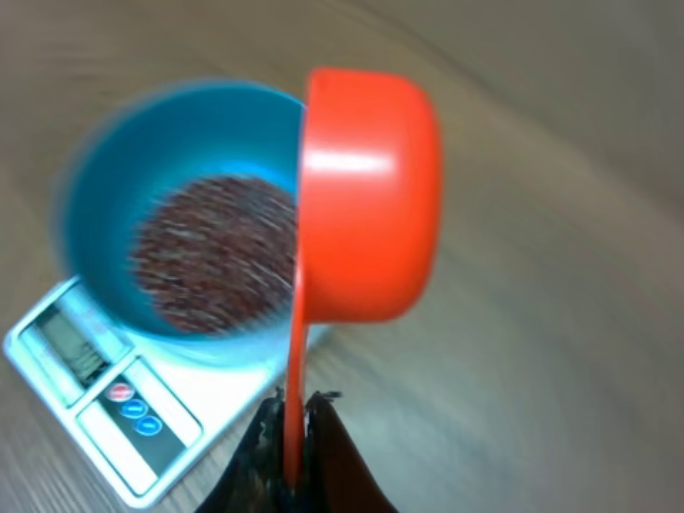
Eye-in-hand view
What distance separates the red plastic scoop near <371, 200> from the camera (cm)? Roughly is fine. 9 centimeters
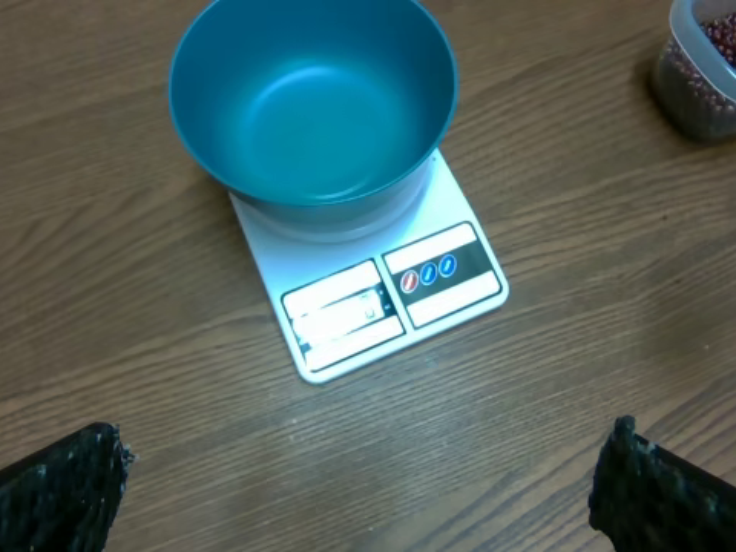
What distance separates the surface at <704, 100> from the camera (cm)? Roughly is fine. 36 centimeters
